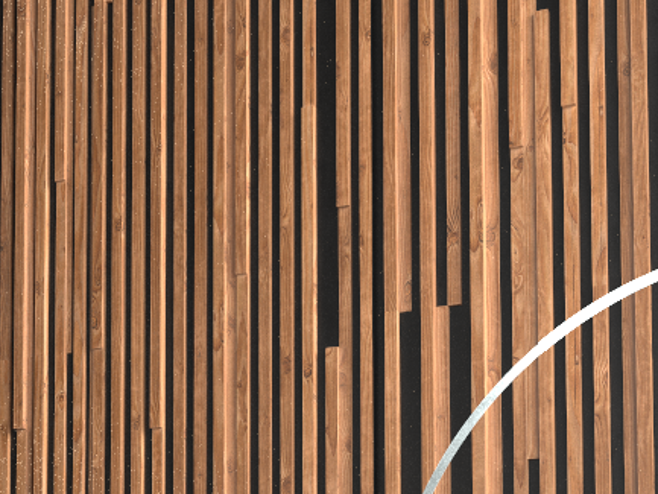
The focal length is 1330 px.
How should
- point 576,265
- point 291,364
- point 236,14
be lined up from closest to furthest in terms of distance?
point 576,265 < point 291,364 < point 236,14

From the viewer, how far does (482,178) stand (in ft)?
14.8

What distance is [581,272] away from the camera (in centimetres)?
435

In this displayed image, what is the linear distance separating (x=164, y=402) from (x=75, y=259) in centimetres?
69

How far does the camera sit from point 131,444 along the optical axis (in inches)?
188

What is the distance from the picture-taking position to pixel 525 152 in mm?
4519

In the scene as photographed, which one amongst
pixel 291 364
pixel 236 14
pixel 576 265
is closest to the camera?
pixel 576 265

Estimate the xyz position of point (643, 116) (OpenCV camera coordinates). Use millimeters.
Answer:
(953, -374, 4386)

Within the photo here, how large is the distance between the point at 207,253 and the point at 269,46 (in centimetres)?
74

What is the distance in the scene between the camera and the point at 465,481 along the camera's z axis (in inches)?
169

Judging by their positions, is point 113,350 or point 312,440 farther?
point 113,350

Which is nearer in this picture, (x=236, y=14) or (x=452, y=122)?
(x=452, y=122)

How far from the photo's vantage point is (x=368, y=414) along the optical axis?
4449 mm

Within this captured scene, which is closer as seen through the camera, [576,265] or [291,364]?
[576,265]

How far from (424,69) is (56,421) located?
1.79 metres

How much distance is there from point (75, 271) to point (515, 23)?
1770 mm

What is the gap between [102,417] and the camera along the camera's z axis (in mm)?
4858

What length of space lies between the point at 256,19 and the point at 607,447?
2016 millimetres

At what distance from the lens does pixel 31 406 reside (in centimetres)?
499

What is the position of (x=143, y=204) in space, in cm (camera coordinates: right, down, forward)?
(-68, -15, 503)

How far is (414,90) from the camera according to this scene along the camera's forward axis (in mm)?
4751

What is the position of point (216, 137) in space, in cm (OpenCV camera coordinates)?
(-40, -38, 497)

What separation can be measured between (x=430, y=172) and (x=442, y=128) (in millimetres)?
159
